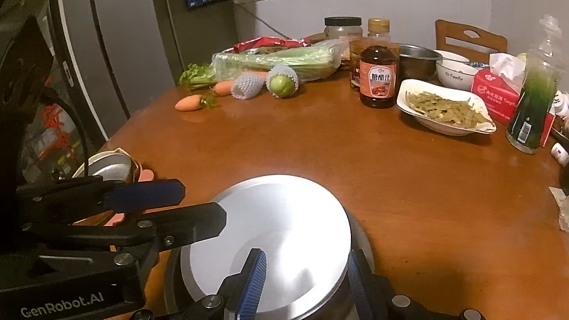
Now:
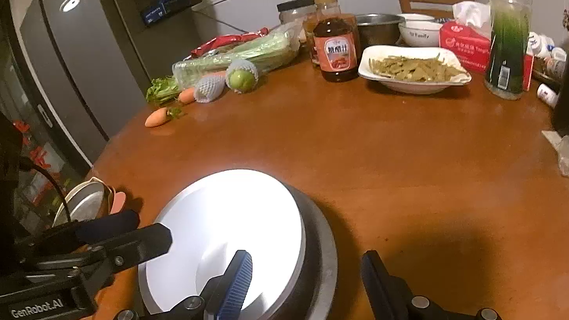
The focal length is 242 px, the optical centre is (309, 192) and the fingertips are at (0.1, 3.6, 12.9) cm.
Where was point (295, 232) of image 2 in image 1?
[345, 247]
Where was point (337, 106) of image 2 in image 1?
[372, 130]
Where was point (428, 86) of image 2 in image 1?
[456, 129]
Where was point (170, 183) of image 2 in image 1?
[198, 171]
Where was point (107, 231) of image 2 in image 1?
[147, 200]
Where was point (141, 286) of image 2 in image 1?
[183, 268]
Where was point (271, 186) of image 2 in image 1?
[326, 198]
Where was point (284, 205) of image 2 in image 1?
[337, 219]
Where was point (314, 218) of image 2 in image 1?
[357, 235]
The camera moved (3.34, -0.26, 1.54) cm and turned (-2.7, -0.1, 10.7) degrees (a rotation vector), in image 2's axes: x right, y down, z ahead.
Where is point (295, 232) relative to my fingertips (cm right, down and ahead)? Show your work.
In image 1: (345, 247)
Lens distortion: small
Without the rotation = (345, 247) rotated by (2.7, 0.1, -10.7) degrees = (354, 228)
Parallax in x = 354 - 295 = 59 px
Pixels from centre = 354 - 309 = 45 px
Depth = (focal length * move right - pixels from centre * move ahead) / parallax = (242 * 3.34 - 45 * 1.54) / 59 = (808.28 - 69.3) / 59 = 738.98 / 59 = 12.5 cm
Right of the camera = (x - centre x) * depth / focal length = (295 - 309) * 12.5 / 242 = -0.7 cm
Down from the camera = (y - centre y) * depth / focal length = (232 - 192) * 12.5 / 242 = 2.1 cm
From the fingertips = (right, down, depth) - fingertips = (-0.7, 2.1, 12.5) - (0.1, 3.6, 12.9) = (-0.8, -1.5, -0.4) cm
Between the fingers? maybe
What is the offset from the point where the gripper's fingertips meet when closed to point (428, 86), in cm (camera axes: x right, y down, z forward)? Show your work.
In image 1: (456, 129)
Lens distortion: too large to triangulate
Depth by eye ~ 26.5 cm
Right of the camera ~ 15.4 cm
Down from the camera ~ -13.8 cm
From the fingertips = (right, down, depth) - fingertips = (15.4, -13.8, 26.5) - (0.1, 3.6, 12.9) = (15.3, -17.4, 13.6) cm
Between the fingers? no
